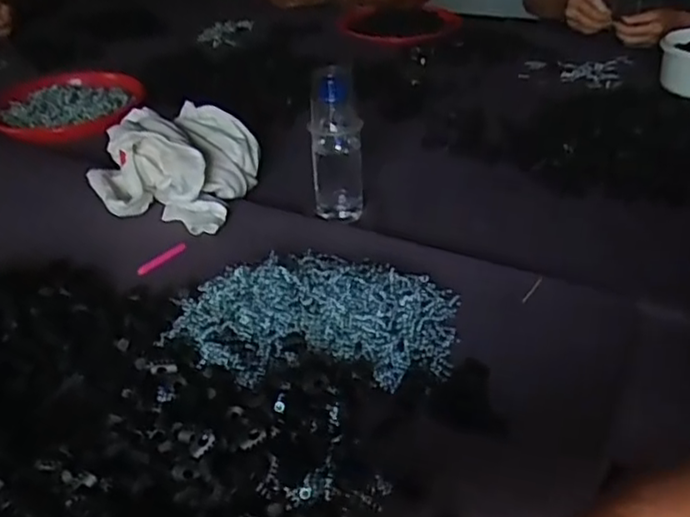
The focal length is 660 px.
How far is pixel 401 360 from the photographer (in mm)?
591

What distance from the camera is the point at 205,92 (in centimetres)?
121.7

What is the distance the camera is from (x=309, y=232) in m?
0.797

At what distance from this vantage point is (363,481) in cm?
48.6

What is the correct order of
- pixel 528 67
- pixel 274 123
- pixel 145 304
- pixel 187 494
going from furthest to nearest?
1. pixel 528 67
2. pixel 274 123
3. pixel 145 304
4. pixel 187 494

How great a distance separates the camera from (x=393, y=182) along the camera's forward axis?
91.8cm

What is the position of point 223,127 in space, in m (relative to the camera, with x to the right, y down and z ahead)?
(-0.160, -0.172, 0.875)

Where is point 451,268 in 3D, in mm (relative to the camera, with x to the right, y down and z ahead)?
(113, 11, 708)

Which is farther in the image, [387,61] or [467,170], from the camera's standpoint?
[387,61]

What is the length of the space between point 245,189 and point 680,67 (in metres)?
0.737

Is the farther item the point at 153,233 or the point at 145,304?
the point at 153,233

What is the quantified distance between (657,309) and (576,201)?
0.800ft

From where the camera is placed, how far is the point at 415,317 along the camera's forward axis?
63.7 centimetres

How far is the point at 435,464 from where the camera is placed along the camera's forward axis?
507 mm

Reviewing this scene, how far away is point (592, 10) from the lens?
48.20 inches

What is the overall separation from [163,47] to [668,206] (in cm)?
98.4

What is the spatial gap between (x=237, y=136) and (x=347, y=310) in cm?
35.2

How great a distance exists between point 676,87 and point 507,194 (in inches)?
17.67

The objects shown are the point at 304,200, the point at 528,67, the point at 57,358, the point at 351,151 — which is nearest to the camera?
the point at 57,358

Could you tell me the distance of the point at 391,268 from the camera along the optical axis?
2.225 feet

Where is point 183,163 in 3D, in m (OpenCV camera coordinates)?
(-0.186, -0.110, 0.764)

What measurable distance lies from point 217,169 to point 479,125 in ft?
1.431

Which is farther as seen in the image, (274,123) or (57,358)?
(274,123)
